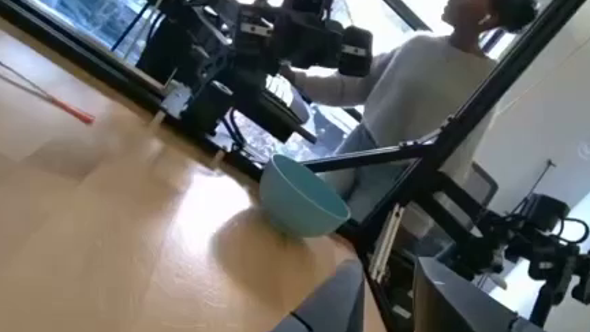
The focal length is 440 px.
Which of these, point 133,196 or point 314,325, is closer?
point 314,325

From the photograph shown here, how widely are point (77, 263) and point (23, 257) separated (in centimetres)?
3.7

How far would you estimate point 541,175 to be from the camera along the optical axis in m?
2.875

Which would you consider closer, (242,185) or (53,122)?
(53,122)

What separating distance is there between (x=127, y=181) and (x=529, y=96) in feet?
9.366

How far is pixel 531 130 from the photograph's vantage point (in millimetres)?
2800

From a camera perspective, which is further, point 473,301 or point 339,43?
point 339,43

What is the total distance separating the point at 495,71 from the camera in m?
0.702

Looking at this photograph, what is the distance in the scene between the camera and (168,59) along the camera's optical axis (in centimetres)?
108.8

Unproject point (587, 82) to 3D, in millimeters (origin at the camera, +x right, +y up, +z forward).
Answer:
(1894, 544, 2710)

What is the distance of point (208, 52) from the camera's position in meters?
0.757

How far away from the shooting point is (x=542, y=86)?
2.728m

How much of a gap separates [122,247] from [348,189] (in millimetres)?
627

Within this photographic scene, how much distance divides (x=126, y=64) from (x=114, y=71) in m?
0.057

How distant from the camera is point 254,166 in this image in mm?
790

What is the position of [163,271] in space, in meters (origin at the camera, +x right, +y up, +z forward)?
(-0.116, -0.094, 0.400)

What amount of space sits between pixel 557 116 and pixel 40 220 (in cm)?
311.2

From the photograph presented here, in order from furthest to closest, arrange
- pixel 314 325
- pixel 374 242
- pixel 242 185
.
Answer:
pixel 374 242 > pixel 242 185 > pixel 314 325

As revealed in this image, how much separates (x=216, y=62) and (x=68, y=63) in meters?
0.206

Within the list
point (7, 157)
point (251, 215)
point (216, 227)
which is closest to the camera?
point (7, 157)

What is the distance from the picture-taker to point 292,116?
1.119m

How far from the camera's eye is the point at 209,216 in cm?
54.8

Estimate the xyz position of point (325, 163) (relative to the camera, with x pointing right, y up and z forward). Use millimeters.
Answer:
(59, 4, 826)
